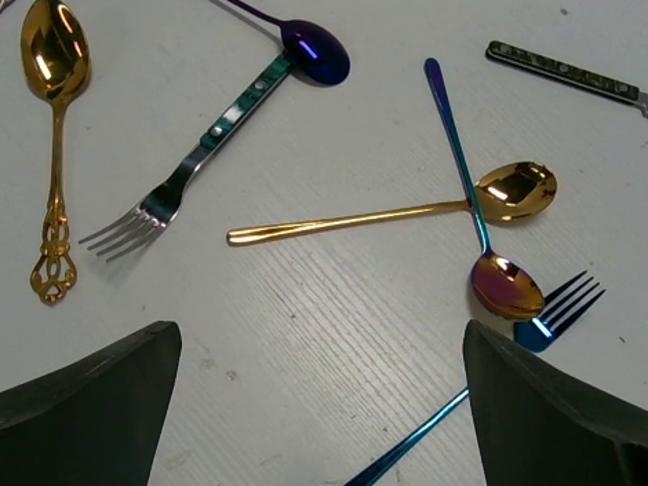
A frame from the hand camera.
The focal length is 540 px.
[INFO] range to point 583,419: 8cm
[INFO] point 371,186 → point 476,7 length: 19cm
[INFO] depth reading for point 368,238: 34cm
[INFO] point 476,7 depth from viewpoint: 43cm
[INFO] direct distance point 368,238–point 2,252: 22cm
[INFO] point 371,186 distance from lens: 35cm
